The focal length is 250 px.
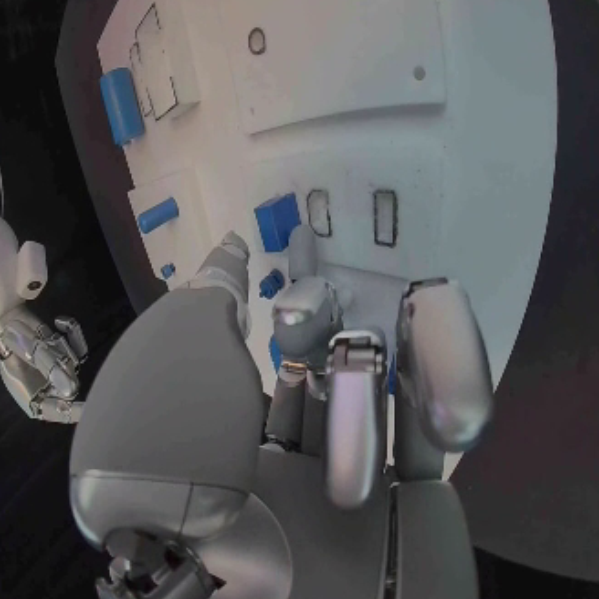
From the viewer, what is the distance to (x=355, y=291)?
0.155m

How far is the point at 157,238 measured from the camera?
24.0 centimetres

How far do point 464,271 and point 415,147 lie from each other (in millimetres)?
53

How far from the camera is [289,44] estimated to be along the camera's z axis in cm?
10.0

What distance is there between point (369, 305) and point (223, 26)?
161mm

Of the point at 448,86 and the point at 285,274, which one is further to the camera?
the point at 285,274

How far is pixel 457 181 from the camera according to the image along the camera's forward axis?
0.319ft

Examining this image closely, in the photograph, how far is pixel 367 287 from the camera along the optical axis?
148 millimetres

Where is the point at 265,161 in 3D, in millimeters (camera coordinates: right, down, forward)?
(-19, -66, 140)

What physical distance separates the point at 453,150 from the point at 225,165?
139 mm

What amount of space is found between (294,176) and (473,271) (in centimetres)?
10.1

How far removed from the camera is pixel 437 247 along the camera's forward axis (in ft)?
0.374

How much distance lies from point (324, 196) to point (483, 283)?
0.089 meters

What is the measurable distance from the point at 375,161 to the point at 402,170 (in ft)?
0.043

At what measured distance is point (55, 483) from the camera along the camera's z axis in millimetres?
461

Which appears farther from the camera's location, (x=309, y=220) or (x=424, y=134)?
(x=309, y=220)

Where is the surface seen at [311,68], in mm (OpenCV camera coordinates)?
(9, -88, 101)

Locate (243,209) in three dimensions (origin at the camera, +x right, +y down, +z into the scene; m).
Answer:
(-0.038, -0.051, 0.169)

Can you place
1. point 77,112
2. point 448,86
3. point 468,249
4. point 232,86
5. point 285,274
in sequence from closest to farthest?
point 448,86 → point 468,249 → point 232,86 → point 285,274 → point 77,112

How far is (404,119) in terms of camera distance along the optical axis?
0.321 feet

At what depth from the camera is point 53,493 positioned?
1.419 ft

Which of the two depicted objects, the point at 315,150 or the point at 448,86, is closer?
the point at 448,86

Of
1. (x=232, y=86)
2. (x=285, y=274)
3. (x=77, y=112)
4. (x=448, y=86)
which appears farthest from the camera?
(x=77, y=112)
